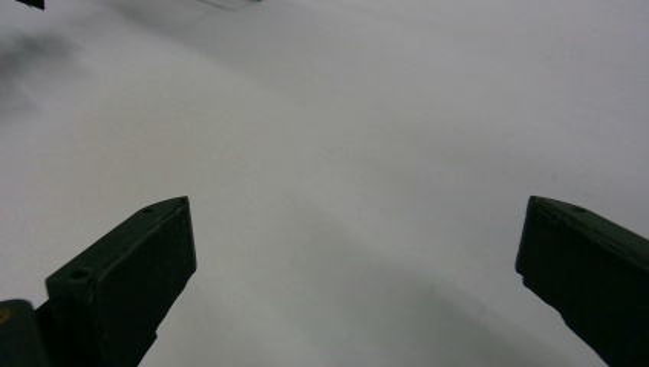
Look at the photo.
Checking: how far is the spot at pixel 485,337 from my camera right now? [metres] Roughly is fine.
0.12
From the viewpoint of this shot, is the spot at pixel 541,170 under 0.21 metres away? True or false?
true
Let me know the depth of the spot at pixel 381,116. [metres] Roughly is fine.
0.20
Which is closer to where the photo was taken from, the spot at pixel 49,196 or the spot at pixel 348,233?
spot at pixel 348,233
